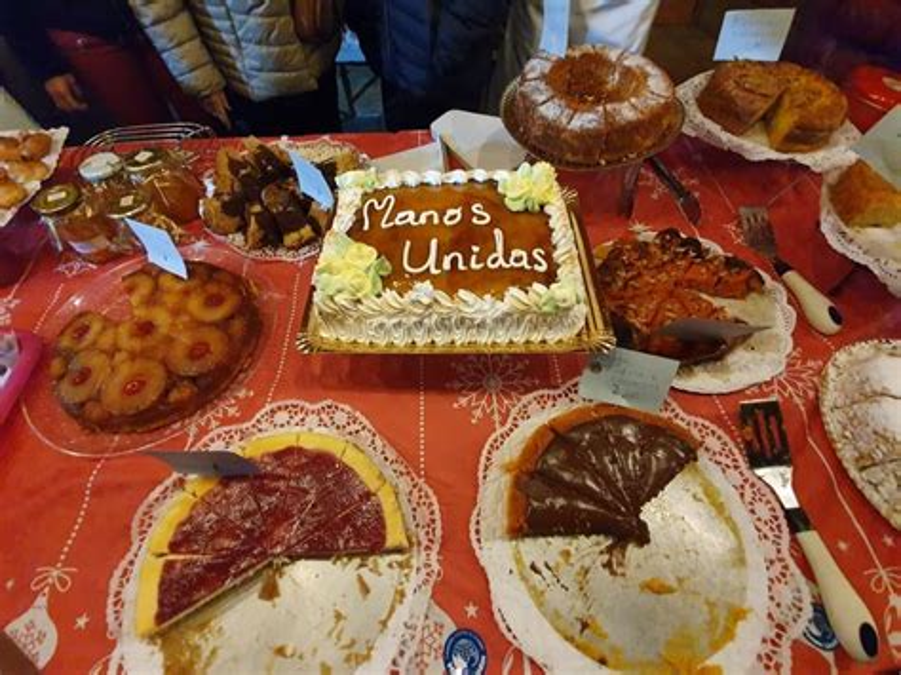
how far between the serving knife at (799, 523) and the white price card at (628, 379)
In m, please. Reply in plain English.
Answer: Taking depth into account, the serving knife at (799, 523) and the white price card at (628, 379) are 0.198 m apart.
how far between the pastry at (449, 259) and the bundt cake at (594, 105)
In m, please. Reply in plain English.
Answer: Taking depth into account, the pastry at (449, 259) and the bundt cake at (594, 105) are 0.308 m apart.
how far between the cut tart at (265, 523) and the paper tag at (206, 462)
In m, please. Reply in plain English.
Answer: Taking depth into account, the cut tart at (265, 523) and the paper tag at (206, 462) are 0.078 m apart.
